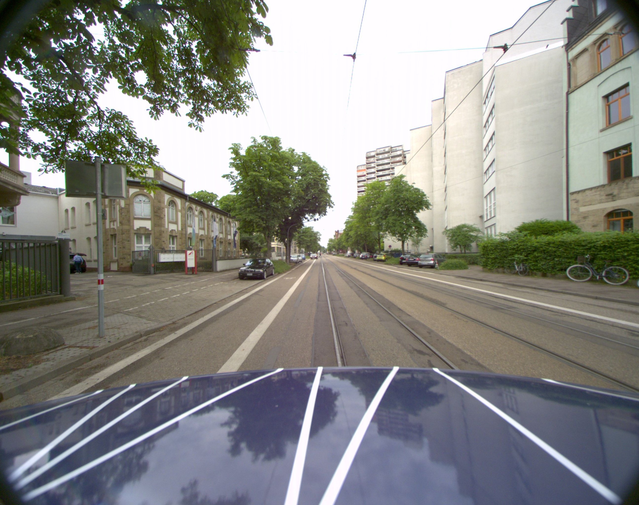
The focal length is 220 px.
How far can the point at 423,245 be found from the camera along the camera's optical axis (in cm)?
4343

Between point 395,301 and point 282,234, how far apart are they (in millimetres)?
26136

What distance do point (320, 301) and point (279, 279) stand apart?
800 cm

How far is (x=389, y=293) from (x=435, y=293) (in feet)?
5.88

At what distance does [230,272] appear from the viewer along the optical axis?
64.0 ft

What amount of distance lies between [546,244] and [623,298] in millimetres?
4720

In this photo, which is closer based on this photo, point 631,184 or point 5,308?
point 5,308

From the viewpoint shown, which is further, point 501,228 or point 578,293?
point 501,228

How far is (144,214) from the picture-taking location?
66.0ft

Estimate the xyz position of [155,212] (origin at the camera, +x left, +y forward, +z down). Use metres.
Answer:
(14.90, 20.24, -3.81)

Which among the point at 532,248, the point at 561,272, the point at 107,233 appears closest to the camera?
the point at 561,272

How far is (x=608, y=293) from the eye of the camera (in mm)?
7880

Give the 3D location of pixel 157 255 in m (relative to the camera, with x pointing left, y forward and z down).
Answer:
(12.66, 17.36, 0.07)

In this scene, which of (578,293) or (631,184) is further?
(631,184)

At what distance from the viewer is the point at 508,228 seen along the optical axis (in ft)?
71.6

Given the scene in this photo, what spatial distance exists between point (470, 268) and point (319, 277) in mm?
14282

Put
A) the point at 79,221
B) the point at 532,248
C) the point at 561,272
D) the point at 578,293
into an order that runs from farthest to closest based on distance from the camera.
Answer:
1. the point at 79,221
2. the point at 532,248
3. the point at 561,272
4. the point at 578,293

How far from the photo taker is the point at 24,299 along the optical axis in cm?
807

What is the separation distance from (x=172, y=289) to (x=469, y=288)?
1385cm

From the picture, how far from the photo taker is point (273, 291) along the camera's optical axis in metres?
10.5

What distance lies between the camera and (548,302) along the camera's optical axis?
7.20 meters

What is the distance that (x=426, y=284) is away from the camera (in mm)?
11327

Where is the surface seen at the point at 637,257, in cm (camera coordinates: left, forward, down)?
(-1130, 801, 9)
